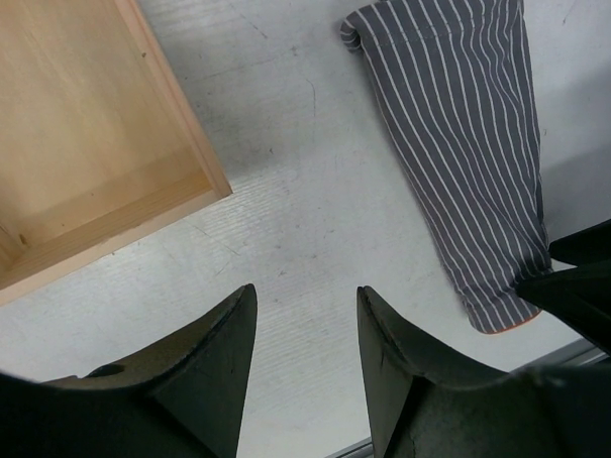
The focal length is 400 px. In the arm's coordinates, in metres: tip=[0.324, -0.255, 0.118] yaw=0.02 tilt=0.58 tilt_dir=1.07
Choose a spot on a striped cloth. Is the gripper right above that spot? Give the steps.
Striped cloth: pixel (447, 61)
Spot straight below the gripper: (263, 213)
Offset right in the image: about 0.107 m
Offset up in the image: about 0.085 m
Image right, in the arm's axes = (cos(yaw), sin(yaw)) = (cos(0.02), sin(0.02)) = (1.000, 0.020)
Image up, in the arm's axes = (-sin(yaw), cos(yaw)) = (-0.020, 1.000)
Move = offset right * image right + offset up * image up = 0.107 * (1.000, 0.020) + 0.085 * (-0.020, 1.000) = (0.105, 0.087) m
New position = tip + move = (0.324, -0.255) + (0.105, 0.087) = (0.429, -0.168) m
Distance to move = sqrt(0.105^2 + 0.087^2) = 0.136 m
Lined up (within 0.02 m)? 0.136 >= 0.02, so no
